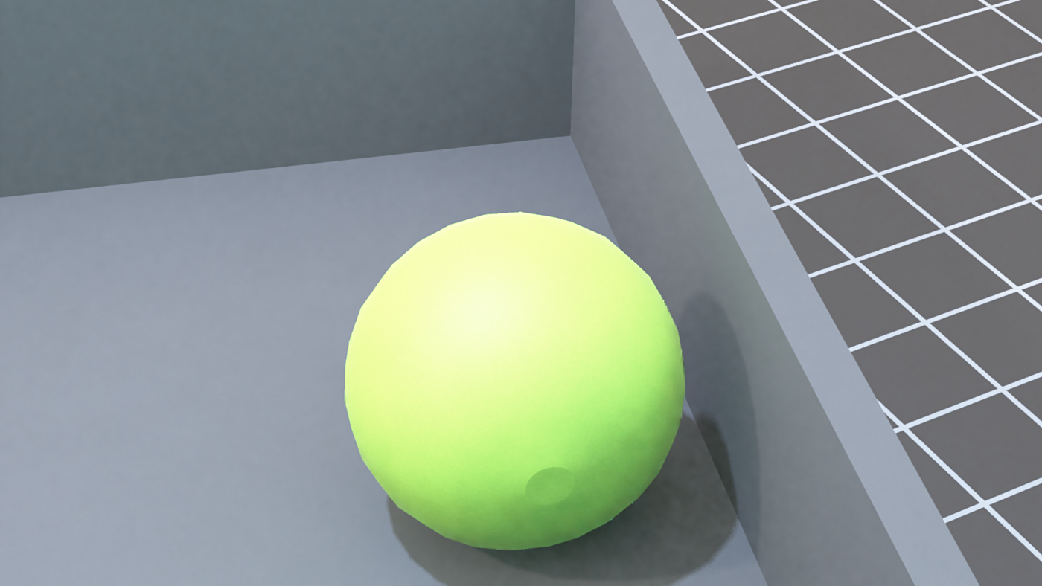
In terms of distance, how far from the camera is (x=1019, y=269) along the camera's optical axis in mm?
606

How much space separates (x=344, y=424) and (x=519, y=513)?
8.8 cm

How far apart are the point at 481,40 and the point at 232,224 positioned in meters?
0.095

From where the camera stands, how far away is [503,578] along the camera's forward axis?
0.497m

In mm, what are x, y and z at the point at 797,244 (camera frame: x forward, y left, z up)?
(614, -83, 15)

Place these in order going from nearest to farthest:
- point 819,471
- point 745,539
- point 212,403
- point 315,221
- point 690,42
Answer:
point 819,471
point 745,539
point 212,403
point 315,221
point 690,42

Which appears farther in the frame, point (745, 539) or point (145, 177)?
point (145, 177)

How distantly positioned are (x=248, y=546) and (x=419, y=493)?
5.8 cm

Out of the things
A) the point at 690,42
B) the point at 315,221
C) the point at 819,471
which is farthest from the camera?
the point at 690,42

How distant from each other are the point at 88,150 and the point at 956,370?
0.266 metres

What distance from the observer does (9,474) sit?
52.4 centimetres

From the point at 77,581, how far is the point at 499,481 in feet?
0.364

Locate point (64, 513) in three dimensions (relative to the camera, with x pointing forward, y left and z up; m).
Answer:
(0.513, 0.115, -0.055)

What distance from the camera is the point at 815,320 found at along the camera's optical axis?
46.3cm

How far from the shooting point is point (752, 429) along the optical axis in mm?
493

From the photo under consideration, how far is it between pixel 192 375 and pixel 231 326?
0.024 meters

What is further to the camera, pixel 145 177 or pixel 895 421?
pixel 145 177

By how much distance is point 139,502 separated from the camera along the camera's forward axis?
1.694 feet

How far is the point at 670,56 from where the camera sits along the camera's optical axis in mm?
555

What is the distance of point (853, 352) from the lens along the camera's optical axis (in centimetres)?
57.3

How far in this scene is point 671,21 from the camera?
0.720 metres

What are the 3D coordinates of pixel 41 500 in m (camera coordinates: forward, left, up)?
(0.516, 0.121, -0.052)
